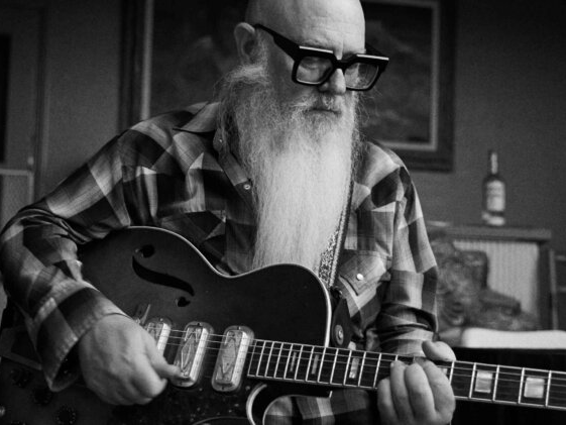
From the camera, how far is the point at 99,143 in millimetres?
4381

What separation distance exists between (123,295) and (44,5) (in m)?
3.30

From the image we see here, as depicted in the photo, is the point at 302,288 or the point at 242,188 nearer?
the point at 302,288

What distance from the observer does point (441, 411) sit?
120 cm

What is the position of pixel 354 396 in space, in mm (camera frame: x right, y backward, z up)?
(109, -1438, -279)

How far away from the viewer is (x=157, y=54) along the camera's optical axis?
4.43 m

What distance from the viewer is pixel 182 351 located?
1320 millimetres

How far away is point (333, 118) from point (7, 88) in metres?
3.03

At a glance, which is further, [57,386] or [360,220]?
[360,220]

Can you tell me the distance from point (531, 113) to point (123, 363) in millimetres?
4002

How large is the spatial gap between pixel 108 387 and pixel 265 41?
72 centimetres

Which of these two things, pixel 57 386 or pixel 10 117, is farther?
pixel 10 117

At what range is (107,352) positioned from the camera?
4.13 ft

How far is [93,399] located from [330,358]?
343 mm

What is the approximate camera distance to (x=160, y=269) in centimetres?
141

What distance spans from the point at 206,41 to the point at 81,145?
765mm

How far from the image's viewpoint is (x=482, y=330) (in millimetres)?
2235

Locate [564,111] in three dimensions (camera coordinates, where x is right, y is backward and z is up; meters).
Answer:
(1.48, -4.94, 0.53)

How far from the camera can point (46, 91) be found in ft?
14.3

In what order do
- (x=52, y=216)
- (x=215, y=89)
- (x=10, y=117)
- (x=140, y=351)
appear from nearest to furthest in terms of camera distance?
(x=140, y=351) < (x=52, y=216) < (x=215, y=89) < (x=10, y=117)

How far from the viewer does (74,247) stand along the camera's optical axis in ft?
4.83

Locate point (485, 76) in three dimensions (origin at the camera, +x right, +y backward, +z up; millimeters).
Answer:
(1041, -4844, 699)

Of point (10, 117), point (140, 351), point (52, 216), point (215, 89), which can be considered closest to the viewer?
point (140, 351)
